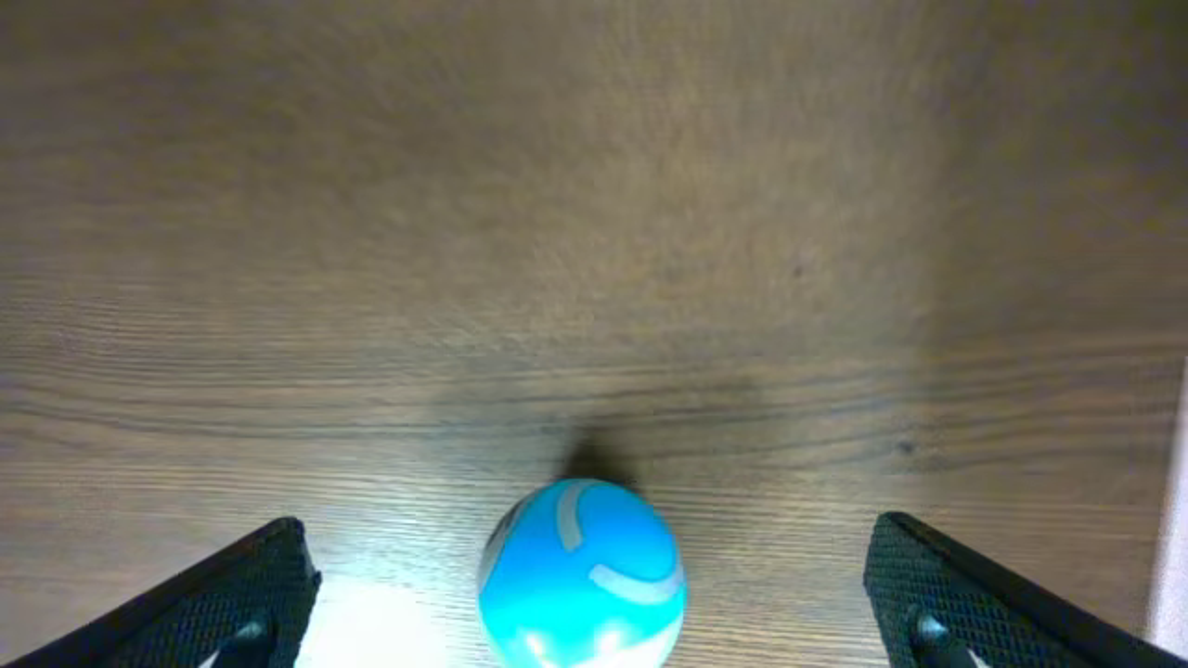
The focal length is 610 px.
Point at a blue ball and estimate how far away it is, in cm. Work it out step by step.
Pixel: (580, 572)
Endpoints: (479, 573), (684, 573)
Apparent span = 684 - 479 = 205 px
Real span ~ 5.6 cm
Distance from the camera = focal length * real span / apparent span = 610 * 5.6 / 205 = 16.7 cm
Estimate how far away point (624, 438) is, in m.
0.20
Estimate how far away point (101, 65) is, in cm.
22.9
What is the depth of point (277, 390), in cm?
22.7
